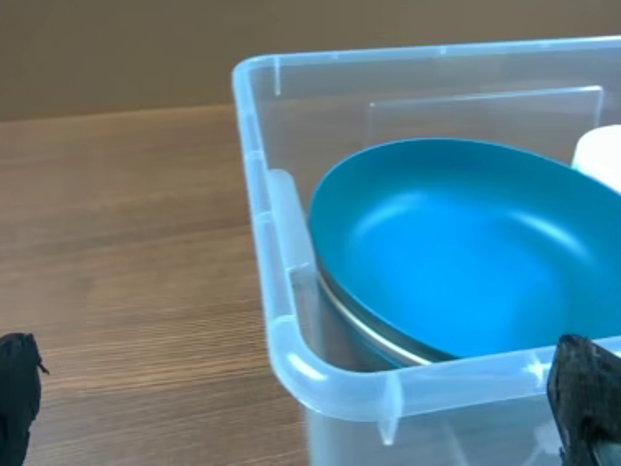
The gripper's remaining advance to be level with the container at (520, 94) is 32.0 centimeters.
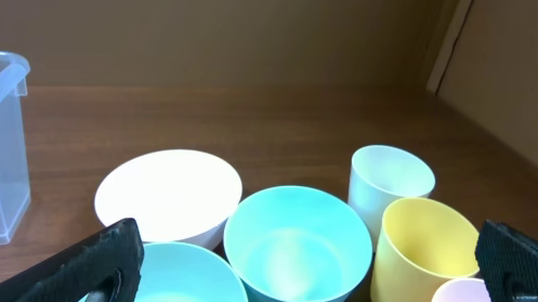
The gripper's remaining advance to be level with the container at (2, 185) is 15.1 centimeters.
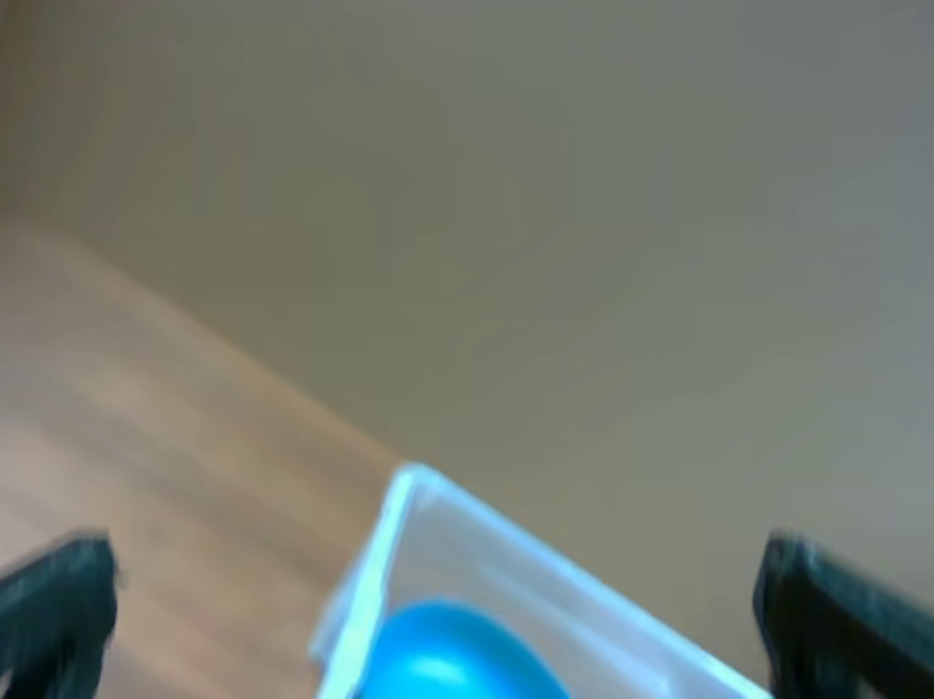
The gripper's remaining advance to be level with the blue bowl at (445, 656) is 25.9 centimeters.
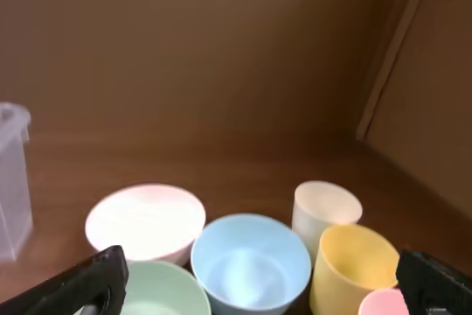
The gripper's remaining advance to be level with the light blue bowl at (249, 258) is 18.3 centimeters.
